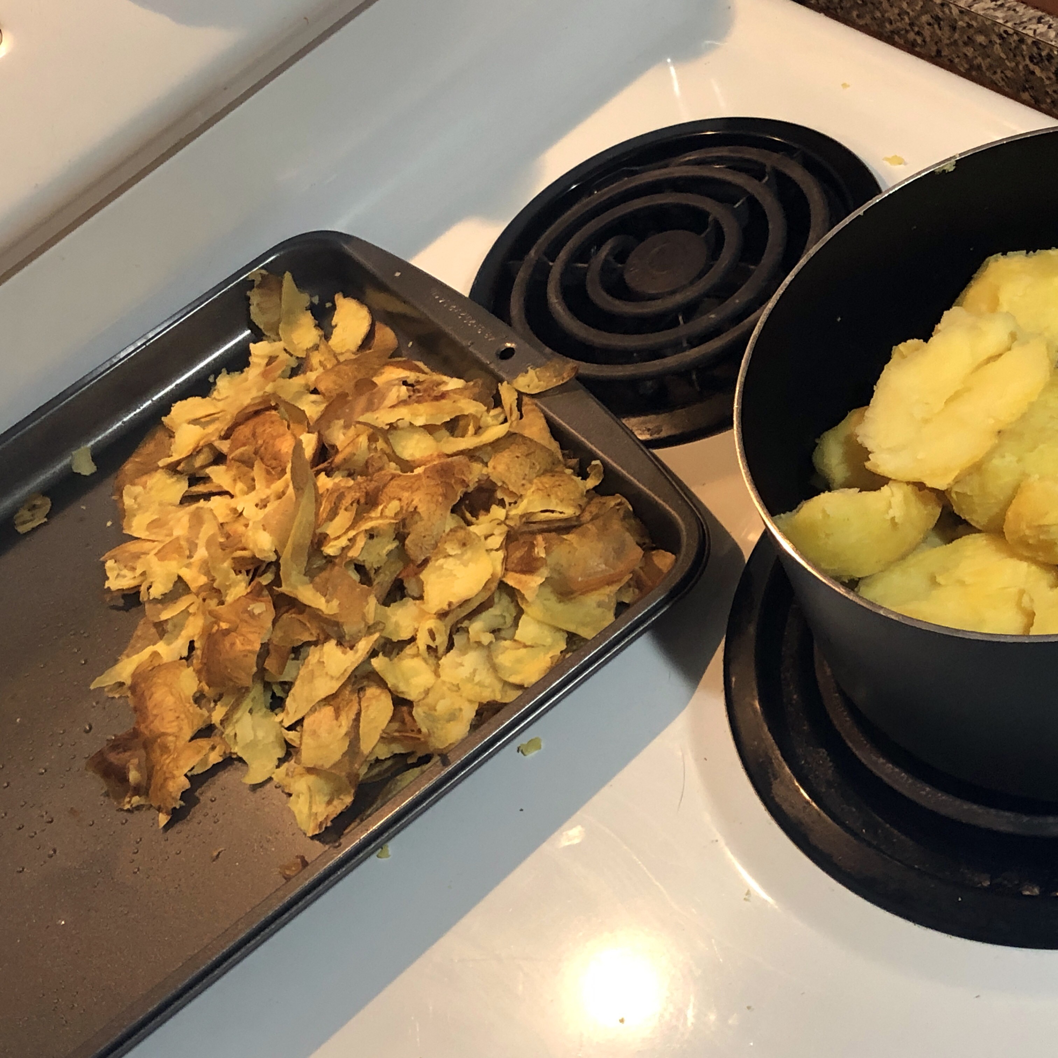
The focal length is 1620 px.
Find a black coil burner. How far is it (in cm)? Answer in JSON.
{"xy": [670, 261], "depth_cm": 66.9}
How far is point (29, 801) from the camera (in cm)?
61.1
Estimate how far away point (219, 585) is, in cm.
63.7
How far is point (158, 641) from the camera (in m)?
0.642
